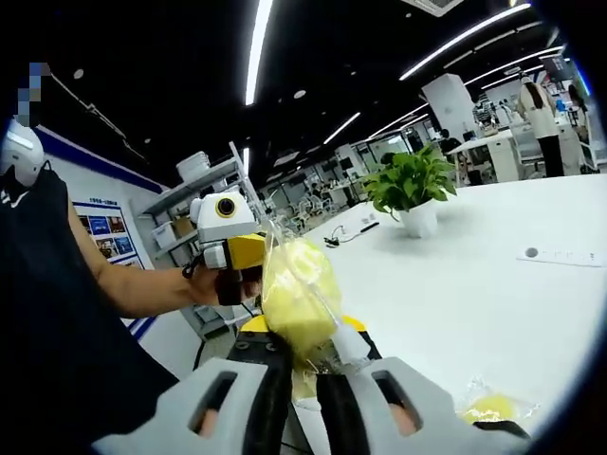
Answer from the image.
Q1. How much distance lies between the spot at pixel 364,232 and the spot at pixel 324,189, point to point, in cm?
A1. 515.1 cm

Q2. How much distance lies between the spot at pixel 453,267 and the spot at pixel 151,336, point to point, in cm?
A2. 213.6 cm

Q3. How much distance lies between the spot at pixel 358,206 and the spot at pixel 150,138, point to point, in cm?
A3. 304.0 cm

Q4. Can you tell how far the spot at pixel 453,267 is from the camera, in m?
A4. 0.411 m

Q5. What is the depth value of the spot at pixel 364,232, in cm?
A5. 105.5 cm

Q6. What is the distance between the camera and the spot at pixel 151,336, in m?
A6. 1.182 m

